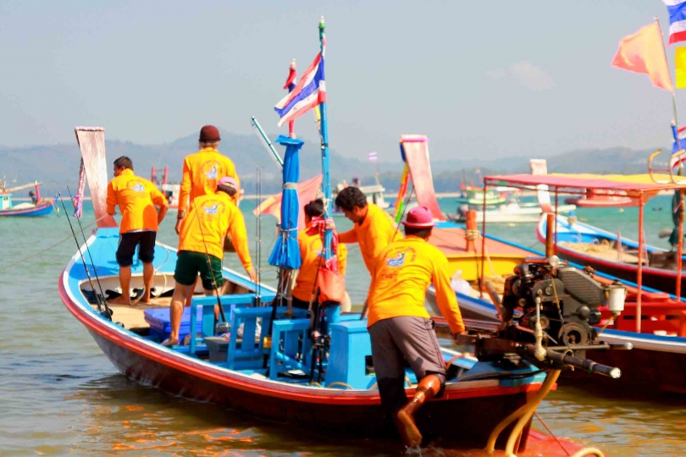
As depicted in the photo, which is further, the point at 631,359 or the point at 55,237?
the point at 55,237

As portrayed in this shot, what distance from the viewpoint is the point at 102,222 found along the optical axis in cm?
1154

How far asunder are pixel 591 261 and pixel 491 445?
12.0 m

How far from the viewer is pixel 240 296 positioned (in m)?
9.11

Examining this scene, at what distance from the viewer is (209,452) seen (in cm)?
737

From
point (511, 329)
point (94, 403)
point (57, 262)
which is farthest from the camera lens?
point (57, 262)

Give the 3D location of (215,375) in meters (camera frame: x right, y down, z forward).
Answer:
(-1.10, 1.27, 7.97)

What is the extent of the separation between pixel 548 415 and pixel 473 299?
3856 mm

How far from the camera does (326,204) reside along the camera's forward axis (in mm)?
7981

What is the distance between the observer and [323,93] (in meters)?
7.95

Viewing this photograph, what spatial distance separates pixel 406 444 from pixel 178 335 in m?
3.12

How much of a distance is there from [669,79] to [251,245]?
99.8ft

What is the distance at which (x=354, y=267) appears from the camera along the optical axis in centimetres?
2773

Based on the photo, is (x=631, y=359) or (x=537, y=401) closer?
(x=537, y=401)

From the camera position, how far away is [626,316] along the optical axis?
1059cm

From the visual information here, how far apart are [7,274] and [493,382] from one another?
19.8 meters

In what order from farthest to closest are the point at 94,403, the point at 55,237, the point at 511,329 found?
the point at 55,237, the point at 94,403, the point at 511,329

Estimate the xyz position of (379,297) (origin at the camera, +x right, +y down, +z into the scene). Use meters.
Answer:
(0.26, 0.48, 6.51)

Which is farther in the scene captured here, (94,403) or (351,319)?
(94,403)

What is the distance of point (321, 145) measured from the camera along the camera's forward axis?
7.94m

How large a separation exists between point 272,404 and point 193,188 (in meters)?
2.79

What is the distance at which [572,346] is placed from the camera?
599 centimetres

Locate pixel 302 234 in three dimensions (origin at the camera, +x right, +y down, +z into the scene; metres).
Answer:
(-0.35, 0.05, 8.10)
